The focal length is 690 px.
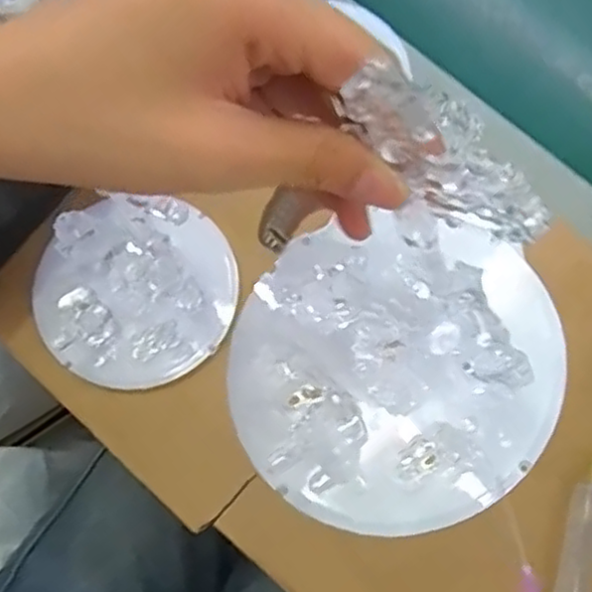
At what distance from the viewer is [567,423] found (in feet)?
1.316

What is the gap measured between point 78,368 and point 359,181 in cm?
32.1

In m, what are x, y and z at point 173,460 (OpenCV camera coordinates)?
(-0.078, 0.107, 0.445)

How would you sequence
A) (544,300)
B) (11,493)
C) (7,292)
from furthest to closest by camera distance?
(11,493), (7,292), (544,300)

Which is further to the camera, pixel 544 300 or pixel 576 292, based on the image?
pixel 576 292

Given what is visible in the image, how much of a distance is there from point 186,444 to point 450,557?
0.596ft

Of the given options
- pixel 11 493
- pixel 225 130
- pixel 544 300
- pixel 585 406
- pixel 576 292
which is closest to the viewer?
pixel 225 130

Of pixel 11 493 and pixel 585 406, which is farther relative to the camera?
pixel 11 493

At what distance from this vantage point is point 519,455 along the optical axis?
9.41 inches

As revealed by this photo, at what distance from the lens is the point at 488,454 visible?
0.790 feet

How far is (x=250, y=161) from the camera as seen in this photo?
0.618 ft

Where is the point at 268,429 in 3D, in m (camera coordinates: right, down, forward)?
(-0.010, 0.053, 0.265)

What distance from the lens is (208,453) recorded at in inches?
17.27

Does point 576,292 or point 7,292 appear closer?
point 576,292

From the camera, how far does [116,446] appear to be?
0.458m

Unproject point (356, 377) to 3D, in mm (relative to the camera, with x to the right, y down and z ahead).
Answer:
(23, 31, 255)

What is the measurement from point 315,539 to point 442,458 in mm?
197

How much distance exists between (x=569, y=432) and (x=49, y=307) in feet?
1.108

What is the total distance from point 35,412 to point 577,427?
80.3 centimetres

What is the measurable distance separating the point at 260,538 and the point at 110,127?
308mm

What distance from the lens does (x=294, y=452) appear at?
10.19 inches

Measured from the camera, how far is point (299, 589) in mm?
404

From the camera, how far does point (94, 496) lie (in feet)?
1.732
